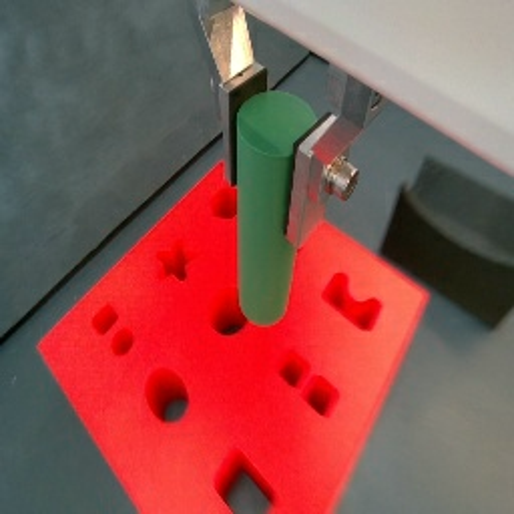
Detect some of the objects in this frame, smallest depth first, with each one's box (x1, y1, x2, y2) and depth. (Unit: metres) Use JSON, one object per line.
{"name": "red board with holes", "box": [40, 165, 426, 514], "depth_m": 0.268}
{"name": "black curved block", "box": [381, 159, 514, 325], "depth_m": 0.342}

